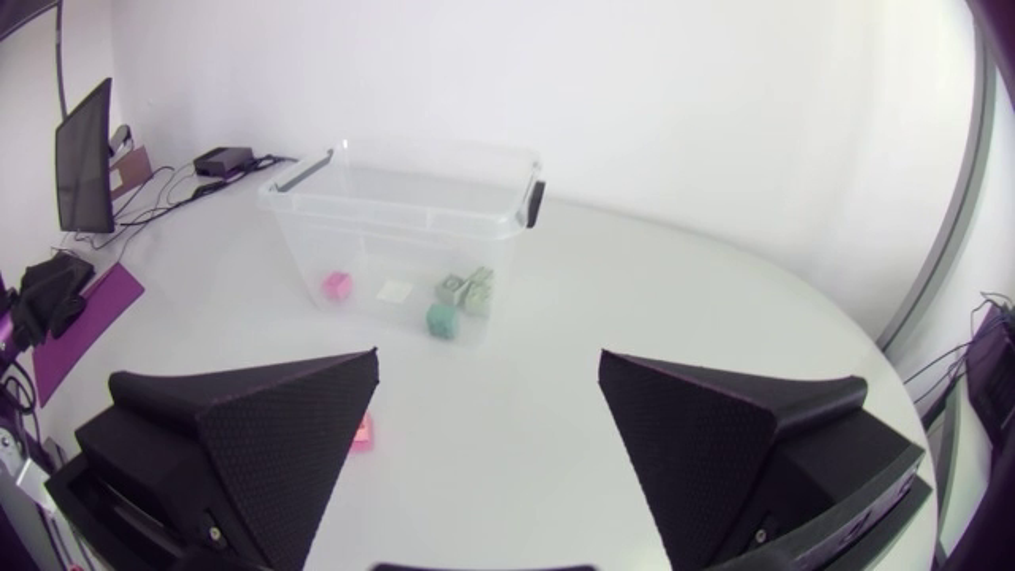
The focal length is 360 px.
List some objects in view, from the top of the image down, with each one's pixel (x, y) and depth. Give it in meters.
1. clear plastic storage box: [419, 237], 0.306 m
2. pink block: [337, 286], 0.386 m
3. teal block: [451, 291], 0.348 m
4. teal block: [478, 298], 0.347 m
5. teal block: [441, 319], 0.384 m

